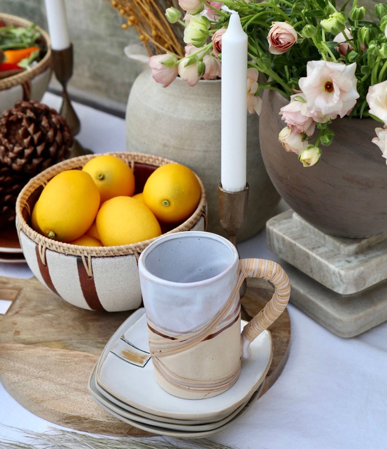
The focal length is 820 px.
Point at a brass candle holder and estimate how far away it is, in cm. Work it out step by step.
Location: (233, 216)
Opposite edges: (230, 192), (242, 310)
Size in the image = sqrt((242 - 230)^2 + (310 - 192)^2) = 119 px
Physical size ≈ 10.9 cm
Distance = focal length * physical size / size in the image = 820 * 10.9 / 119 = 75.1 cm
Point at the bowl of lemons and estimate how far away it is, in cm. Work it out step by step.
Location: (103, 223)
Opposite edges: (28, 264), (194, 174)
Size in the image = sqrt((194 - 28)^2 + (264 - 174)^2) = 189 px
Physical size ≈ 18.2 cm
Distance = focal length * physical size / size in the image = 820 * 18.2 / 189 = 79.0 cm
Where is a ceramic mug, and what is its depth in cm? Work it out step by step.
Location: (202, 309)
Opposite edges: (198, 397), (205, 232)
Size in the image = sqrt((205 - 198)^2 + (397 - 232)^2) = 165 px
Physical size ≈ 13.6 cm
Distance = focal length * physical size / size in the image = 820 * 13.6 / 165 = 67.6 cm
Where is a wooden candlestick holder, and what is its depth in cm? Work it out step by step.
Location: (66, 105)
Opposite edges: (60, 50), (77, 155)
Size in the image = sqrt((77 - 60)^2 + (155 - 50)^2) = 106 px
Physical size ≈ 14.4 cm
Distance = focal length * physical size / size in the image = 820 * 14.4 / 106 = 111.4 cm
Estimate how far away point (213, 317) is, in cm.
65.5
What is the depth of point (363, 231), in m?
0.756
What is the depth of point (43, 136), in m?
0.949
